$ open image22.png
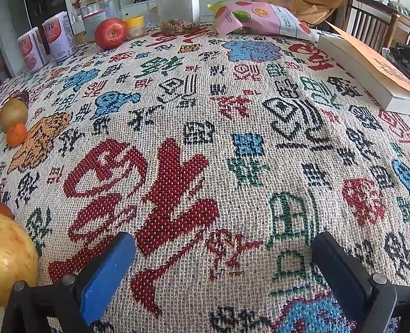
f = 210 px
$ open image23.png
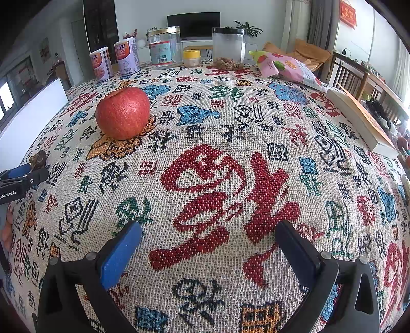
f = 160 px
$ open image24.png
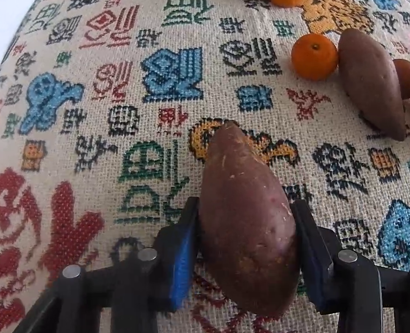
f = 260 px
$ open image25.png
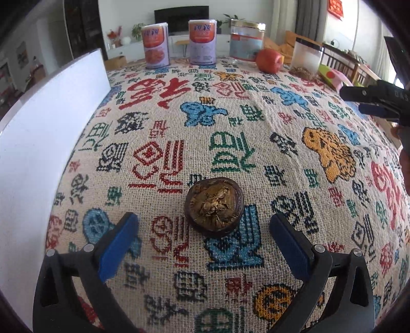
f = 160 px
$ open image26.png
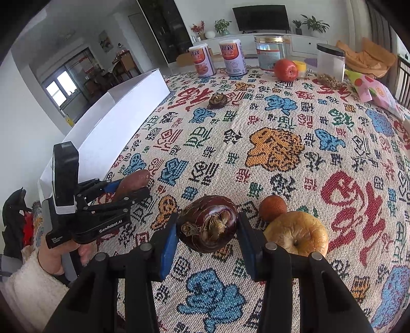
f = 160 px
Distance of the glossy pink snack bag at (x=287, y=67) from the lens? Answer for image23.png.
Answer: 10.4 inches
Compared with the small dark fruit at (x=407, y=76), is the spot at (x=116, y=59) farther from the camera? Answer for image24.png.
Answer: yep
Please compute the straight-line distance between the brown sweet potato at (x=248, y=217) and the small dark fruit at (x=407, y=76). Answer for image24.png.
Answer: 6.0 inches
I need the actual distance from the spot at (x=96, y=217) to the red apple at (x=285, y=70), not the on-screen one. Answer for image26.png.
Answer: 18.5 inches
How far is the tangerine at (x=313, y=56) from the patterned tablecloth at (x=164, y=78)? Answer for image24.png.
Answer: 3.9 inches
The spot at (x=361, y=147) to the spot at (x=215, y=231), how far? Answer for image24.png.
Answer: 4.1 inches
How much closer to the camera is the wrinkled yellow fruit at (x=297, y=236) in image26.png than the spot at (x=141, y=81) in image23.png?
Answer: 7.5 inches
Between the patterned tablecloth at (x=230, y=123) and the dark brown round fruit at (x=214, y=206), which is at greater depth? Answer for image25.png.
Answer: the patterned tablecloth
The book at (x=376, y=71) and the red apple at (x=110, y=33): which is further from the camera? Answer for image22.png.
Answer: the red apple
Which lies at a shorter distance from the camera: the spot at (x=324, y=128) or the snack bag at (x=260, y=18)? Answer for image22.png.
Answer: the spot at (x=324, y=128)
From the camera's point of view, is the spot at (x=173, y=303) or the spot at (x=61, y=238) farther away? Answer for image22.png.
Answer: the spot at (x=61, y=238)
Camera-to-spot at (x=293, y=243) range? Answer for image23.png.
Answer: 3.0 inches
